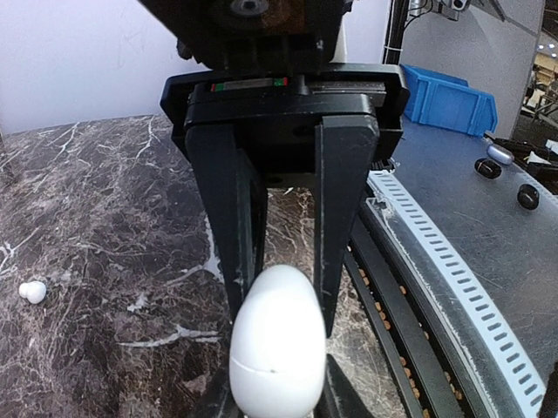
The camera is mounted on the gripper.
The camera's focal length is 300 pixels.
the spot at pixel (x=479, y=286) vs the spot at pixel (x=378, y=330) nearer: spot at pixel (x=378, y=330)
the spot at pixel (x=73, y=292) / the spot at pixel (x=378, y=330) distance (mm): 242
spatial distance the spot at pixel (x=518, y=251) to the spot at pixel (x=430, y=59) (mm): 777
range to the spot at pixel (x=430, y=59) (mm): 787
